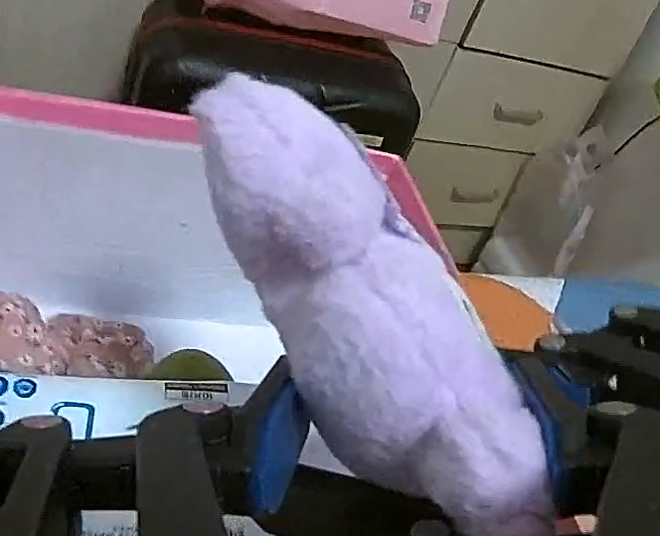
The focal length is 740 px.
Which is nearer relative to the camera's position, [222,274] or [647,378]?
[647,378]

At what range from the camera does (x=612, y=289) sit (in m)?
0.492

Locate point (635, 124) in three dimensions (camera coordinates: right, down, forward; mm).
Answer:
(542, -251, 1222)

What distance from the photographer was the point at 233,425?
0.391 ft

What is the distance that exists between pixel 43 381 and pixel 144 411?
1.40 inches

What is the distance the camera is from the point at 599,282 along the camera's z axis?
49.3 centimetres

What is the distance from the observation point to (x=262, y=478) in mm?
111

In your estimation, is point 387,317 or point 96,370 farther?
point 96,370

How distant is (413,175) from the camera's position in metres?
1.305

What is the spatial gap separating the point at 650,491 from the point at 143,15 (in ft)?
3.225

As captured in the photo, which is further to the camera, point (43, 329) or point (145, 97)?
point (145, 97)

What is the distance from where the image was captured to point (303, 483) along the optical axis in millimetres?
134

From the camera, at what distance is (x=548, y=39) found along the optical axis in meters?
1.155

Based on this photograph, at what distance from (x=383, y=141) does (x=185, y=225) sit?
0.638m

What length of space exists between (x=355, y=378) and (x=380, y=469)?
0.017 m

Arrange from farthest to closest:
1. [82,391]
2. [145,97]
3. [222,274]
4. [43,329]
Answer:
[145,97]
[222,274]
[43,329]
[82,391]

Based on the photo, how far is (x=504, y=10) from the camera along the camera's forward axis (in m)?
1.089

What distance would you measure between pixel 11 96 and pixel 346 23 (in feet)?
2.188

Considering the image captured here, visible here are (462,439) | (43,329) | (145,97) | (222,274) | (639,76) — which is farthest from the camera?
(639,76)

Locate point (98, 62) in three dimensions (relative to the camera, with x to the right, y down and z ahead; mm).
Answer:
(-328, -280, 975)

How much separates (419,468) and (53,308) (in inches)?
9.38

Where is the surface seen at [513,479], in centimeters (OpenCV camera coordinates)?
(2.8, 3.3, 10.9)

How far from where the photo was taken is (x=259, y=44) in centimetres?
84.6
